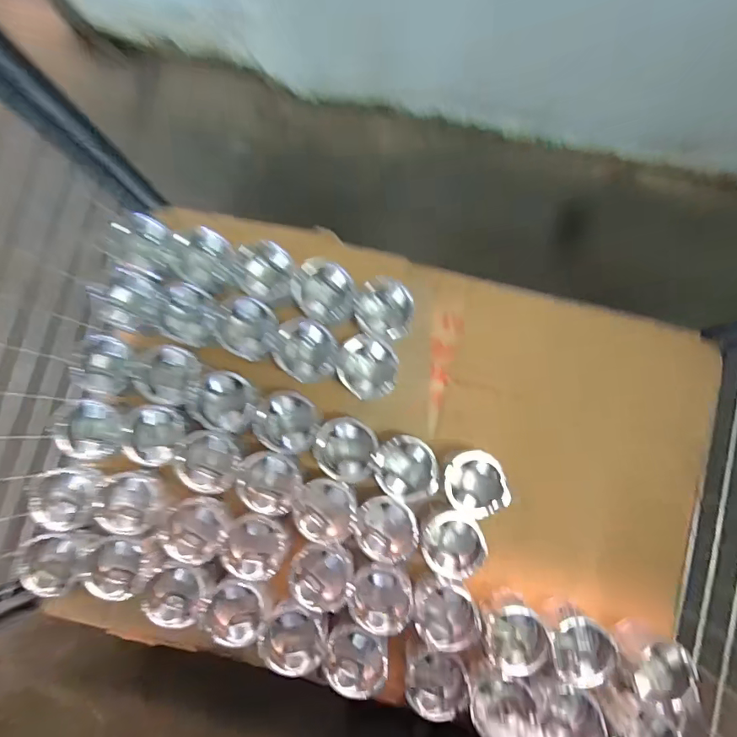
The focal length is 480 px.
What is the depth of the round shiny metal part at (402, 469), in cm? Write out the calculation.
Edge pixels: (407, 434), (407, 504)
Physical span ≈ 10.8 cm
Span in the image = 504 - 434 = 70 px
Distance from the camera = focal length × physical span / span in the image = 480 × 10.8 / 70 = 74.1 cm
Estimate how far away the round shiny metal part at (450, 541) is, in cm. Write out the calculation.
Edge pixels: (453, 509), (453, 580)
Physical span ≈ 10.7 cm
Span in the image = 580 - 509 = 71 px
Distance from the camera = focal length × physical span / span in the image = 480 × 10.7 / 71 = 72.3 cm
